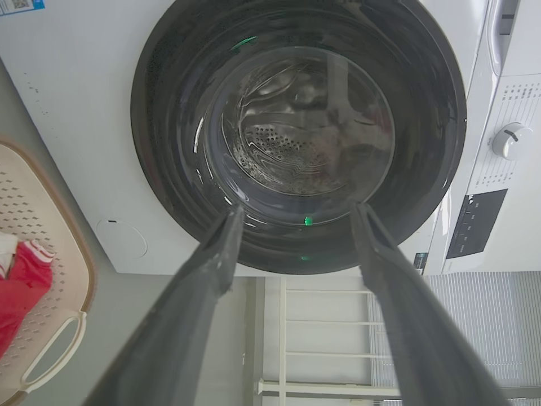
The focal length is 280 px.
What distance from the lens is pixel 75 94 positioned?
0.47 metres

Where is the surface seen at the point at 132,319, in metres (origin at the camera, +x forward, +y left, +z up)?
(0.788, 0.370, -0.315)

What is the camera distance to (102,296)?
688mm

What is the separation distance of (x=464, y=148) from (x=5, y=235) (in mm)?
707

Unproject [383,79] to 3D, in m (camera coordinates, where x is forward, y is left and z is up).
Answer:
(0.366, -0.158, 0.174)

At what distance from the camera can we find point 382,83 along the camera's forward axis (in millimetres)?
370

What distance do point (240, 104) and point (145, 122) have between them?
0.15 meters

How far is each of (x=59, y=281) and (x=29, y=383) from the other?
0.506ft

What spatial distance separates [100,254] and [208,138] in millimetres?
420

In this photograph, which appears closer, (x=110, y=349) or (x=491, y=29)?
(x=491, y=29)

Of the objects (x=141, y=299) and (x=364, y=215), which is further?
(x=141, y=299)

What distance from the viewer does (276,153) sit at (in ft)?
1.71

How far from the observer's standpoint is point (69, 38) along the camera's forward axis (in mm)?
419

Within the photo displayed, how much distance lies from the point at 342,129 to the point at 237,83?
18.9 centimetres

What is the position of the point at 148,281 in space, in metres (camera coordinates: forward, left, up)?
(0.854, 0.355, -0.231)

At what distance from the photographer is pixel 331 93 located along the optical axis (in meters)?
0.43

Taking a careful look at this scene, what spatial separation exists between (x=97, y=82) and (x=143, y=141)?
118 mm

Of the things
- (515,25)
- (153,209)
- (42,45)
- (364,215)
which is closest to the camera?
(364,215)

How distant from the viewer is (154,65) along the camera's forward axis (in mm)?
389

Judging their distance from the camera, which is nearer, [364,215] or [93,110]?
[364,215]

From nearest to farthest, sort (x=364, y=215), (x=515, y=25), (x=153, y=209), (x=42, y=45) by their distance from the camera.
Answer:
(x=364, y=215), (x=515, y=25), (x=42, y=45), (x=153, y=209)

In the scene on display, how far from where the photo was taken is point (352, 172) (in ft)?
1.61

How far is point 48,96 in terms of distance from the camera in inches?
18.88
